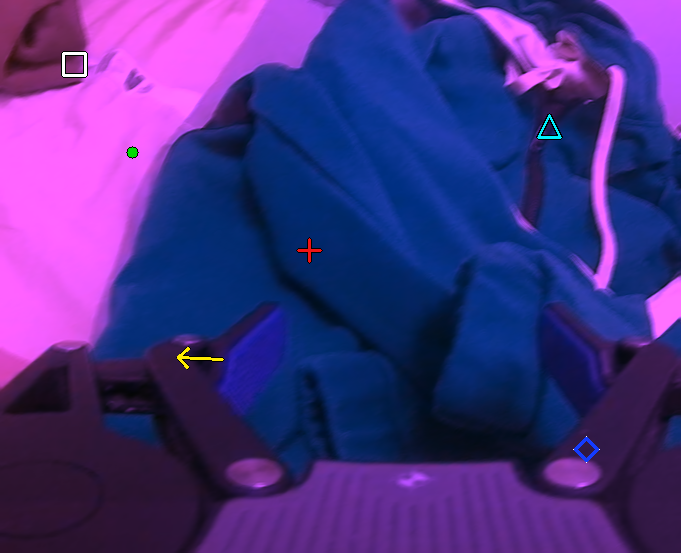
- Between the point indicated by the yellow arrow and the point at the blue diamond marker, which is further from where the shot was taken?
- the point indicated by the yellow arrow
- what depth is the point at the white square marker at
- 33.1 cm
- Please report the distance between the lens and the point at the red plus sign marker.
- 24.2 cm
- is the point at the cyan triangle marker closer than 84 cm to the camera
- yes
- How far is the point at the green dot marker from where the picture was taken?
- 31.0 cm
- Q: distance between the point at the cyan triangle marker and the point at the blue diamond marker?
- 43.9 cm
